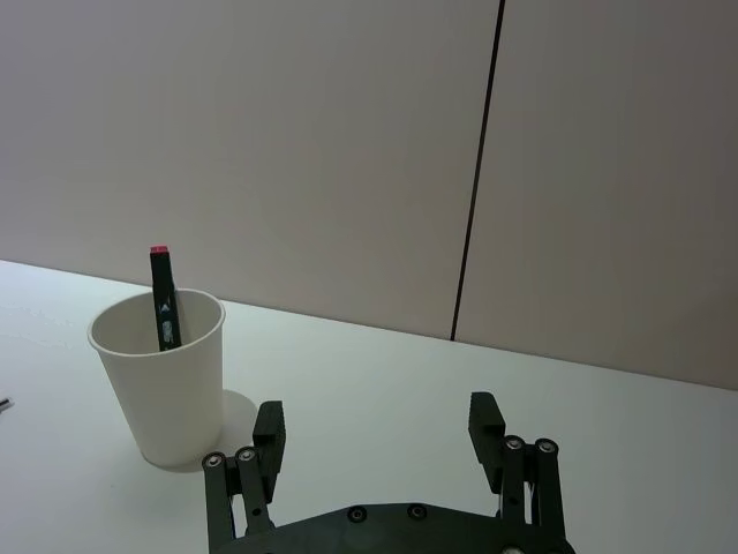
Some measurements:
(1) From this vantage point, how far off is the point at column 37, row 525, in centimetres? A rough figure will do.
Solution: approx. 30 cm
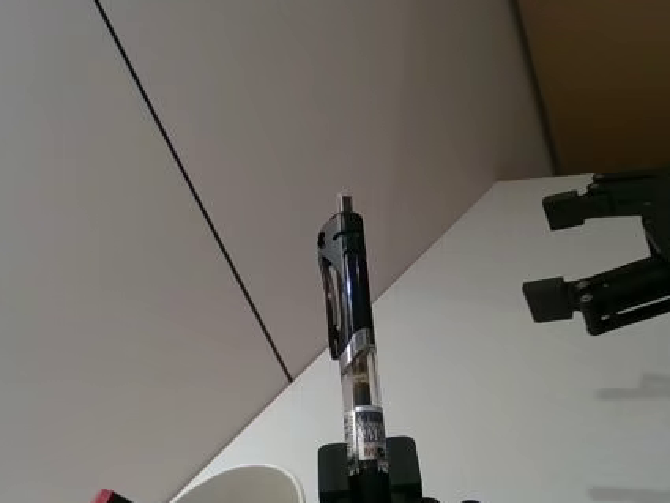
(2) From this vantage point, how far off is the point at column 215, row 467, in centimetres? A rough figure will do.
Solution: approx. 52 cm
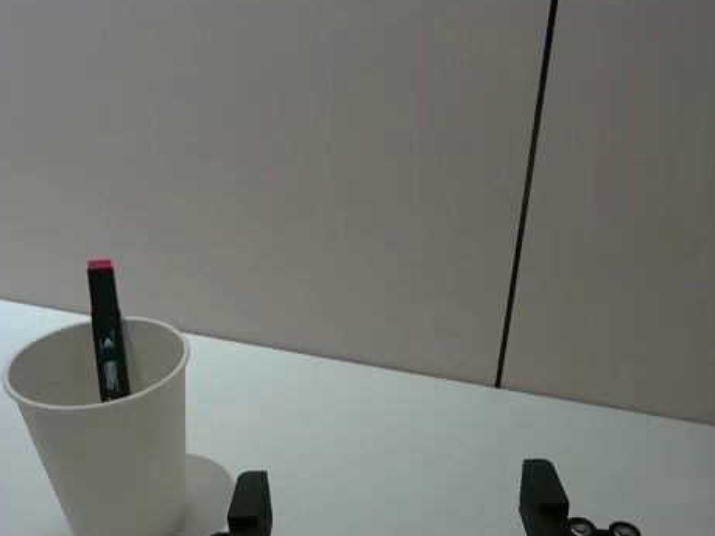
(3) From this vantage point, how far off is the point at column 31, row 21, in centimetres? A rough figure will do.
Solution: approx. 49 cm
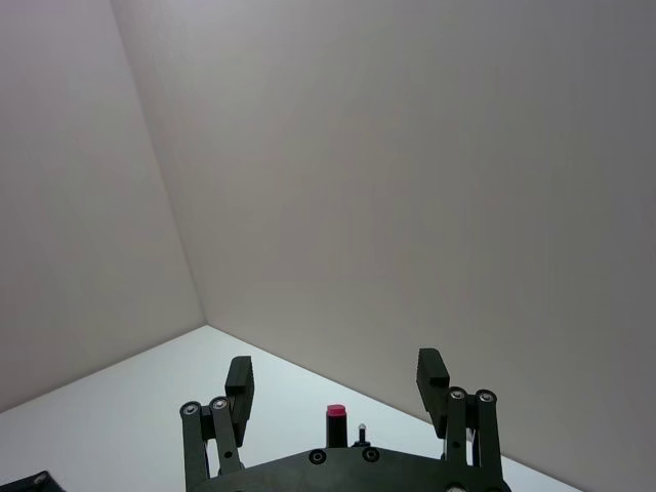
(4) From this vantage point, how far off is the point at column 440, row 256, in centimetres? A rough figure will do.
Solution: approx. 39 cm
